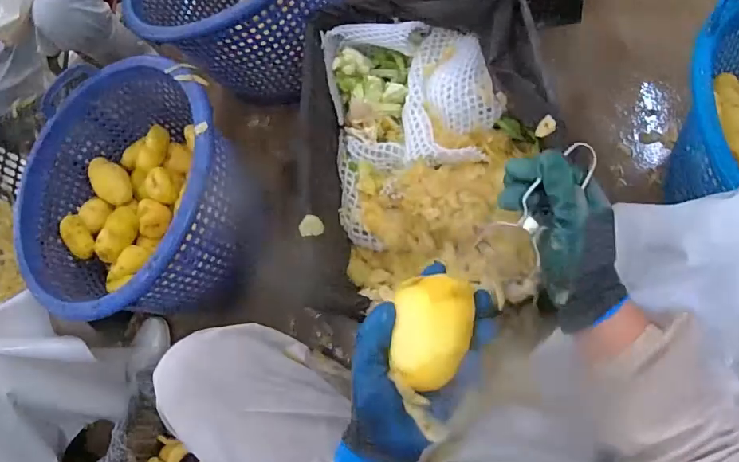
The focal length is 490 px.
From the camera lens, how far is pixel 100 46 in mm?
880

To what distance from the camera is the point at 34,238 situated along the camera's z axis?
740 millimetres

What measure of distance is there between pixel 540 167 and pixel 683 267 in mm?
165

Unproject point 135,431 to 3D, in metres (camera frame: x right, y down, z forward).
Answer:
(-0.402, 0.349, 0.726)

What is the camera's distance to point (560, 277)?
0.363 meters

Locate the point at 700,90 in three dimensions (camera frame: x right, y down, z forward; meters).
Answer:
(0.408, -0.169, 0.484)

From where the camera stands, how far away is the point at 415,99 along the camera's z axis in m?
0.682

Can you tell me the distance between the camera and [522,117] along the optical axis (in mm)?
647

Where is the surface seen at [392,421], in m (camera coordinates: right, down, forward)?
(0.019, 0.151, 0.369)

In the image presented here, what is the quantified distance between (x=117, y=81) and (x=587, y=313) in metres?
0.841

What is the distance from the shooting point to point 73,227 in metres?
0.802

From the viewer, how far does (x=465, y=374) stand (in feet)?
1.256

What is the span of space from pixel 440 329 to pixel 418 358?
2.8 cm

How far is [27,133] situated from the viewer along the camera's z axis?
92.8cm

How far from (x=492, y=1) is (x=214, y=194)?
497 millimetres

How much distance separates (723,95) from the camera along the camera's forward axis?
0.596 metres
